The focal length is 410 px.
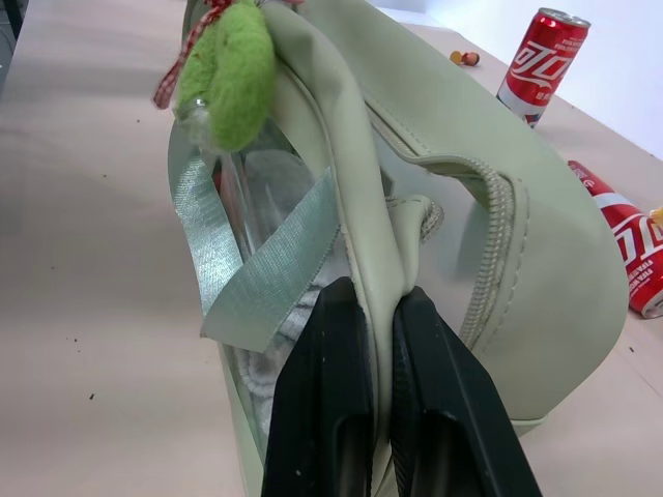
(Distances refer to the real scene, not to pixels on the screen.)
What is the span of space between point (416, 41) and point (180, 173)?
4.66 inches

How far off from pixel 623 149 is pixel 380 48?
0.557 m

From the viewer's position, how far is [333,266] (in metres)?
0.105

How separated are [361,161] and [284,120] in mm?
40

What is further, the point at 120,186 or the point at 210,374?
the point at 120,186

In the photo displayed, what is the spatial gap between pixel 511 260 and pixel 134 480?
168 mm

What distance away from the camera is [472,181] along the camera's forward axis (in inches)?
3.76

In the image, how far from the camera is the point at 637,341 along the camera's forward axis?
274mm

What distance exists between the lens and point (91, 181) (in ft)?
0.972

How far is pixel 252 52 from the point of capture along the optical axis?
117 mm

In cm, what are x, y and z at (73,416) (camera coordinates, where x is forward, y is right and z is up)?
(17.8, -11.1, -7.4)

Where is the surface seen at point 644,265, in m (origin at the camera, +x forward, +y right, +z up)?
(0.283, 0.222, -0.012)

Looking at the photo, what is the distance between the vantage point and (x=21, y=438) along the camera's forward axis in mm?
168

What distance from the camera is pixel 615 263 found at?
0.093 meters

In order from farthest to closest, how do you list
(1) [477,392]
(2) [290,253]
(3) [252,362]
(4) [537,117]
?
1. (4) [537,117]
2. (3) [252,362]
3. (2) [290,253]
4. (1) [477,392]

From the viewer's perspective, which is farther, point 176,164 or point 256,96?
point 176,164

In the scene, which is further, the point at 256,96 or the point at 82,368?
the point at 82,368

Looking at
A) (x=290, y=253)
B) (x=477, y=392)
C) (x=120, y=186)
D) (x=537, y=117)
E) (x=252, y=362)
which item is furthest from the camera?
(x=537, y=117)

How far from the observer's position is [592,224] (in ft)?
0.292

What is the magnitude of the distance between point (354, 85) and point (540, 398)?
0.096 metres

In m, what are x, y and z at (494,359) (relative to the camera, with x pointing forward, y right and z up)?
(0.093, 0.039, -0.025)

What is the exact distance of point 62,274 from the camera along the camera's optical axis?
0.232m

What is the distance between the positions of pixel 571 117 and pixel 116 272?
2.081 feet
